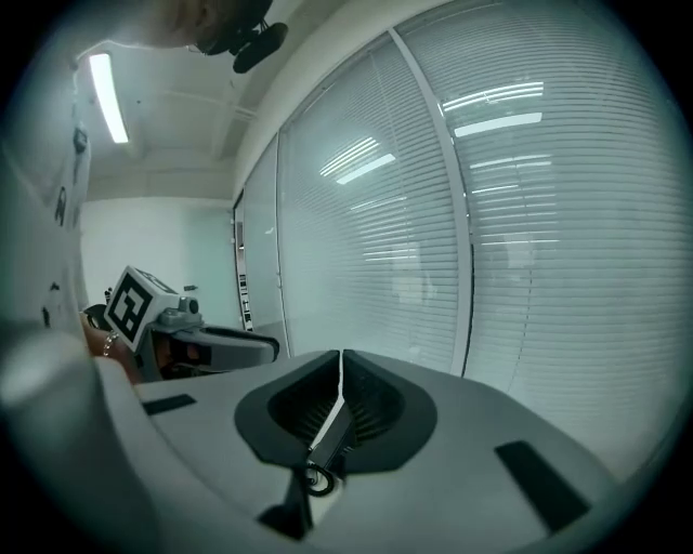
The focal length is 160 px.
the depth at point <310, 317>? Somewhere near 93.3 cm.
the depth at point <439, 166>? Somewhere near 40.1 cm.
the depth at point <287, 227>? Somewhere near 102.2 cm.
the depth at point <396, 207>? Somewhere near 52.0 cm.
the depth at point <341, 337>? Somewhere near 76.8 cm.
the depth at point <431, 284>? Somewhere near 47.0 cm.
